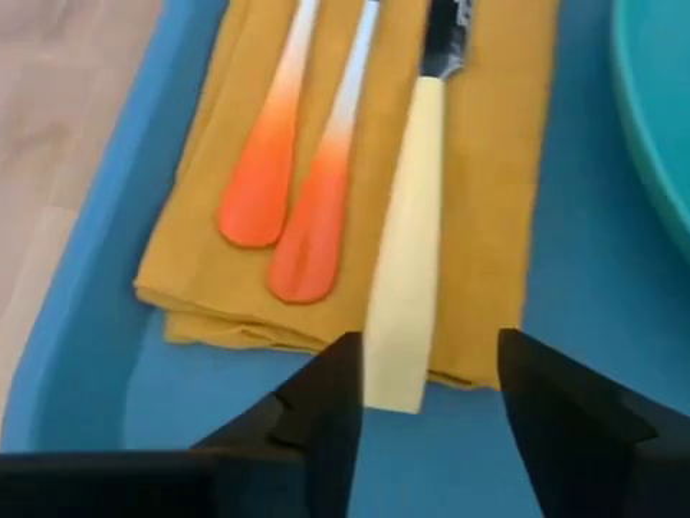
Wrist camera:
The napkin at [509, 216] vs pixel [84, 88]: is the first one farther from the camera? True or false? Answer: false
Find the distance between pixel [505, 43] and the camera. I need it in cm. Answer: around 16.3cm
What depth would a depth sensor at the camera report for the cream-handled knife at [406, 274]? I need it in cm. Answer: around 13.8cm
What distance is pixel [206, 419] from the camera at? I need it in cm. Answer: around 14.0cm
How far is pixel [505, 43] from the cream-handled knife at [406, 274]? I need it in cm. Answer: around 9.4cm
